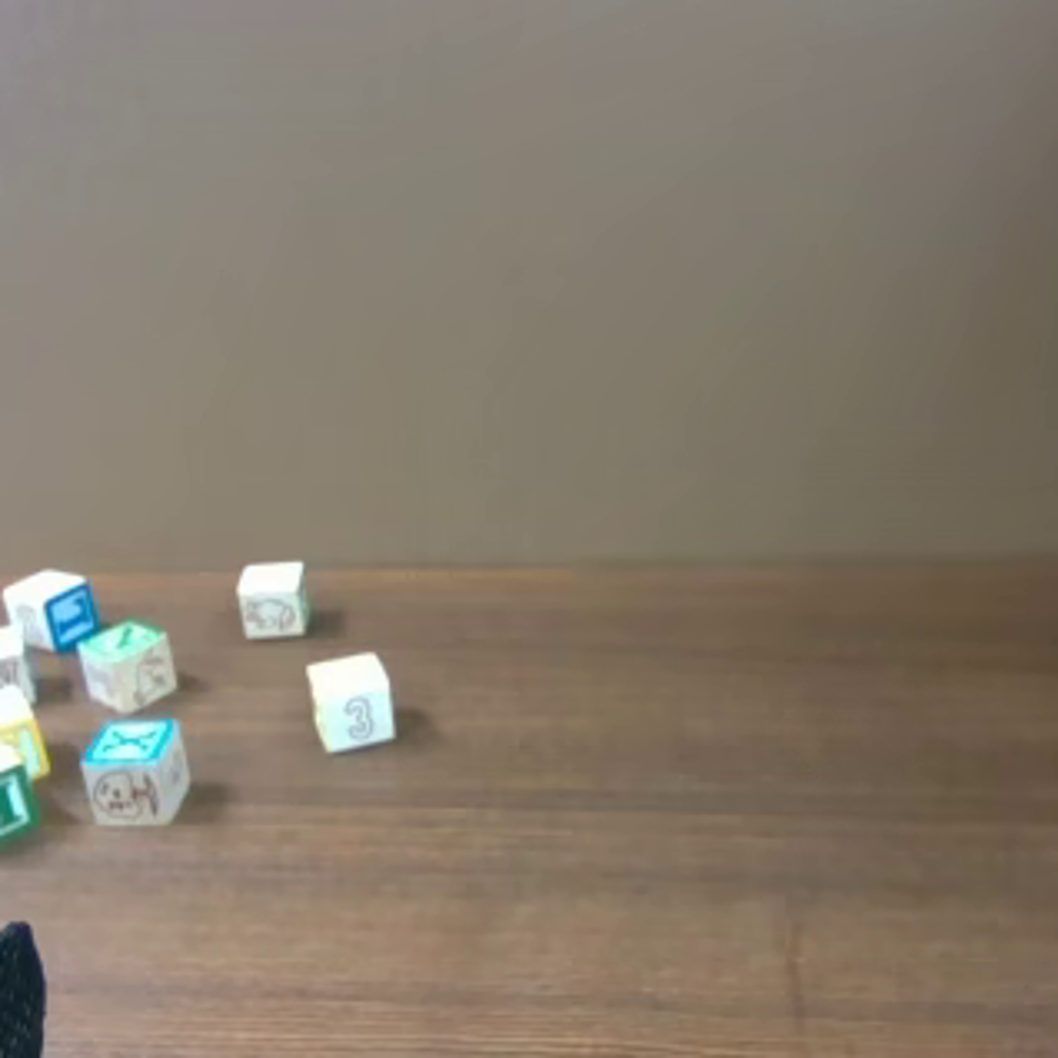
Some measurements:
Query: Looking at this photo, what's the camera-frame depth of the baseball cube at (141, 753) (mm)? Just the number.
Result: 411
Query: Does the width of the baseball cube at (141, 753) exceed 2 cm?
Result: Yes
